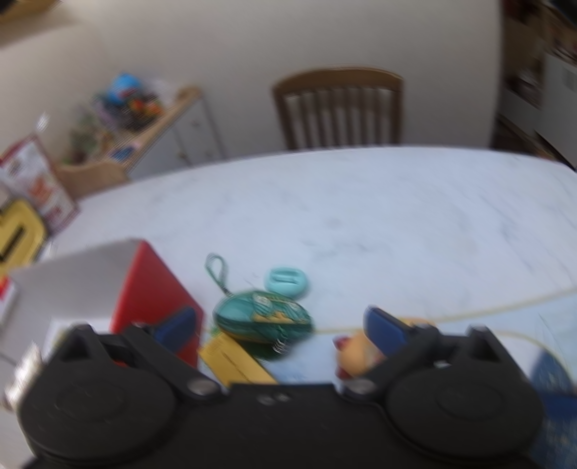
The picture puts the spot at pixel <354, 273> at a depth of 10 inches.
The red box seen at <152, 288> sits 7 inches from the camera.
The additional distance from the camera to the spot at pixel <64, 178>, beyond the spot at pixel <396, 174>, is 6 inches.
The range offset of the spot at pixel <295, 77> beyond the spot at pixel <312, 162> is 15 inches.
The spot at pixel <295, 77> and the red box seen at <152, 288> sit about 34 inches from each other.
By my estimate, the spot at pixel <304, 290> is 10 inches from the camera.
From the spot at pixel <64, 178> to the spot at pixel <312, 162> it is 24 inches.
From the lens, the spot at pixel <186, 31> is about 28 inches away.
